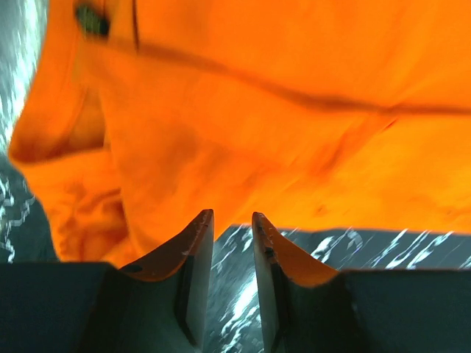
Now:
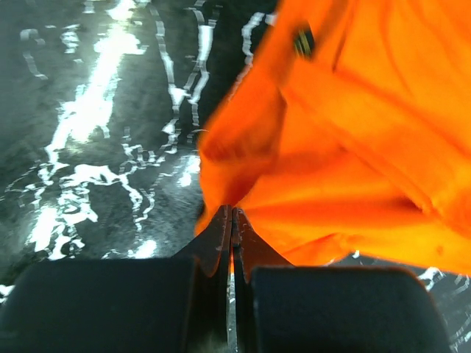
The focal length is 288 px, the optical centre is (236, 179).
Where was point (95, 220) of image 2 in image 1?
out of view
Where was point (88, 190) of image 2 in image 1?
out of view
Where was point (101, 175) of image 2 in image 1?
out of view
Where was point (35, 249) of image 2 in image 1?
out of view
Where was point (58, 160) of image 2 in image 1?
out of view
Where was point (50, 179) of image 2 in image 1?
out of view
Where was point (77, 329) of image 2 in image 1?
on the gripper
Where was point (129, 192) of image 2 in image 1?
out of view
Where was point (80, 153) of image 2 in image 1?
out of view
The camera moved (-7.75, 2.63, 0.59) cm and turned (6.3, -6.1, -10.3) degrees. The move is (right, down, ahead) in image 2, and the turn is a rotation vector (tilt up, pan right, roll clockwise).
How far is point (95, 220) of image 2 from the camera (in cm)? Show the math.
In image 1: out of view, so can't triangulate
Estimated depth ≈ 18.9 cm
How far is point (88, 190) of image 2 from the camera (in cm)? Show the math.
In image 1: out of view, so can't triangulate
Estimated depth ≈ 17.8 cm
